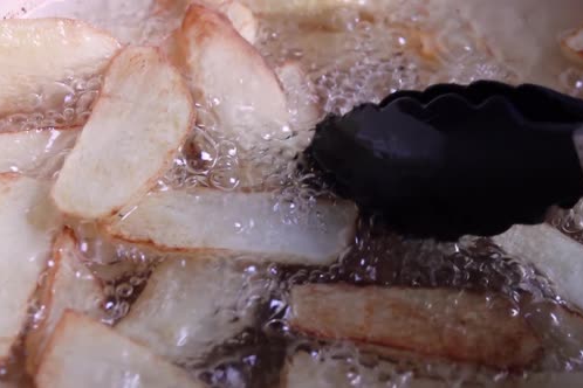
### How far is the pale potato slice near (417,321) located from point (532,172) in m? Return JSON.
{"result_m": 0.055}

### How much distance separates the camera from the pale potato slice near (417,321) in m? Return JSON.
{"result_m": 0.307}

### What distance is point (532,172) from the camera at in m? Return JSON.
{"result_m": 0.285}

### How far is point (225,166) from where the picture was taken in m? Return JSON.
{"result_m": 0.356}

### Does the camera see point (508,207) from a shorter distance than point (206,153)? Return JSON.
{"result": true}

